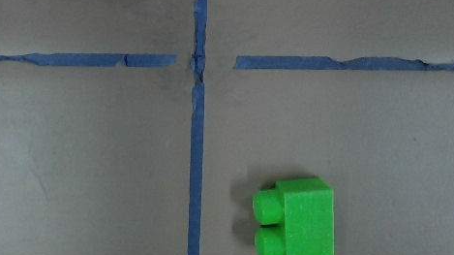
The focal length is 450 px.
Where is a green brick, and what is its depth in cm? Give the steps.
Pixel: (305, 222)
Opposite edges: (259, 225), (334, 221)
Size in pixels = √((334 − 259)² + (225 − 221)²) = 75 px
Physical size ≈ 6.2 cm
Distance from the camera = focal length × physical size ÷ size in pixels = 450 × 6.2 ÷ 75 = 37.2 cm
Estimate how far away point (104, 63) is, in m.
0.35
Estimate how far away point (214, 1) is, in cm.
33.8
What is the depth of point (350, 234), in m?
0.38
